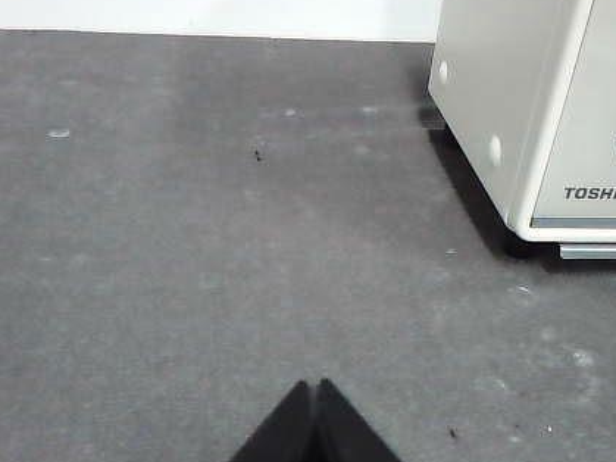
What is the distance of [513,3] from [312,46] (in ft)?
1.203

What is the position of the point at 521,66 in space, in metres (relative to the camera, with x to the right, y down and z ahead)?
(0.107, -0.083, 0.337)

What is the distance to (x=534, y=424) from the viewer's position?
0.277 m

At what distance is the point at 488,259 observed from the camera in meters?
0.378

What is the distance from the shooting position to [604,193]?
1.109 feet

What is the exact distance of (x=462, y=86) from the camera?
1.417ft

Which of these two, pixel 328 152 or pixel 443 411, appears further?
pixel 328 152

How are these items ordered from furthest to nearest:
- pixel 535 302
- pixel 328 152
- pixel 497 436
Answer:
pixel 328 152 > pixel 535 302 > pixel 497 436

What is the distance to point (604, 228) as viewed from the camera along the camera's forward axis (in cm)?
34.9

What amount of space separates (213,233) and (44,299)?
3.91 inches

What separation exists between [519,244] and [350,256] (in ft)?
0.333

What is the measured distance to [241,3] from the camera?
0.691 meters

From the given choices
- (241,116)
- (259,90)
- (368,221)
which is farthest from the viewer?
(259,90)

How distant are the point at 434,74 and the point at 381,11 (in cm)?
24.0

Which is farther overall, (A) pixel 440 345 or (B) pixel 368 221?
(B) pixel 368 221

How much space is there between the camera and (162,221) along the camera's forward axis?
394 millimetres

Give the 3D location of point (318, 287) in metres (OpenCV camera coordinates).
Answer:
(0.005, 0.030, 0.348)

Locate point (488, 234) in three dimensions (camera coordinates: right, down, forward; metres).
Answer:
(0.109, 0.002, 0.400)

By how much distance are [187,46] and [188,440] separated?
1.615 ft

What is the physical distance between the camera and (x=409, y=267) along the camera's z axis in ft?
1.205

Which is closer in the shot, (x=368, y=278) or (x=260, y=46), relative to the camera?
(x=368, y=278)

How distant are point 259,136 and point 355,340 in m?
0.232

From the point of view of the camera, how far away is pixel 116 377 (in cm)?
28.8
